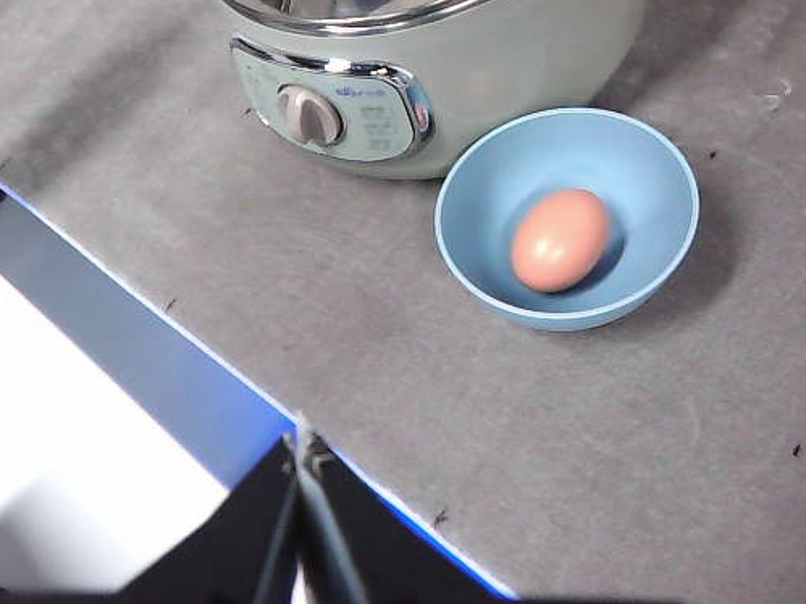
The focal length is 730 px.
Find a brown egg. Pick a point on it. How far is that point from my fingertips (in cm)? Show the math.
Where the fingertips would meet: at (301, 453), depth ≈ 13.4 cm
Brown egg: at (562, 239), depth ≈ 36.4 cm
Ahead = object depth - fingertip depth = 36.4 - 13.4 = 23.0 cm
Right of the fingertips ≈ 13.0 cm
Down from the fingertips ≈ -6.2 cm
Straight-line distance = sqrt(ahead^2 + right^2 + down^2) = sqrt(23.0^2 + 13.0^2 + (-6.2)^2) = 27.1 cm
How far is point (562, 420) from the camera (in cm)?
36.3
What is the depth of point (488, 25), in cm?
33.5
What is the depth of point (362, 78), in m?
0.356
